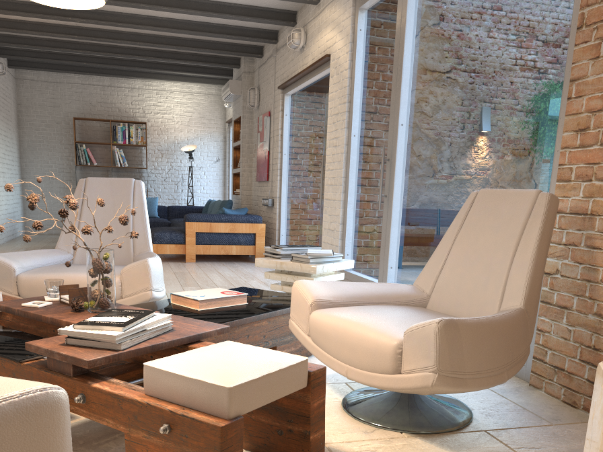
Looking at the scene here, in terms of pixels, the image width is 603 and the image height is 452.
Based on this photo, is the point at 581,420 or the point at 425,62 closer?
the point at 581,420

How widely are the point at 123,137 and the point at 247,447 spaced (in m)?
10.4

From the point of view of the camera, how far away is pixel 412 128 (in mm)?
4640

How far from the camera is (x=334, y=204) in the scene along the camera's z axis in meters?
6.00

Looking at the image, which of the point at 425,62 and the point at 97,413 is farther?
the point at 425,62

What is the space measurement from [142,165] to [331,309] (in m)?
10.2

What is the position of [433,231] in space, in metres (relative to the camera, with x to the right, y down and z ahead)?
(0.94, 0.05, 4.25)

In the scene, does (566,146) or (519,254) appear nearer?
(519,254)

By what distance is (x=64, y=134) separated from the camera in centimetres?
1168

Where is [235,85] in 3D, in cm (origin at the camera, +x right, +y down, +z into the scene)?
(-106, -219, 985)

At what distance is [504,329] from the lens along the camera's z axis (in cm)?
215

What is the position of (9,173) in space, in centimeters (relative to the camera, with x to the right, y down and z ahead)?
(-498, -88, 1026)

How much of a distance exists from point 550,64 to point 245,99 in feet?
23.2

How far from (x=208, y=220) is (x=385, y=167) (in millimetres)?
3392

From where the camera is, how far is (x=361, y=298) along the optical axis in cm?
278

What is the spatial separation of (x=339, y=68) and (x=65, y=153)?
7.53 meters

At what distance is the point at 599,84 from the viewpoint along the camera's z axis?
272cm

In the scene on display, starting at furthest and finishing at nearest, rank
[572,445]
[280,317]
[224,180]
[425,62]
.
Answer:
1. [224,180]
2. [425,62]
3. [280,317]
4. [572,445]

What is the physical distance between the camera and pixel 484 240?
275 cm

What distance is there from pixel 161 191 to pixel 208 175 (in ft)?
3.31

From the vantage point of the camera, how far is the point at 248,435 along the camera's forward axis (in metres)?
2.04

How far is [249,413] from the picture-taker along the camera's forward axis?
2.04 meters

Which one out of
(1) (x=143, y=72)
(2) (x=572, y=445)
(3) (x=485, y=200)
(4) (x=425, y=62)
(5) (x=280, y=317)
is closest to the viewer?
(2) (x=572, y=445)
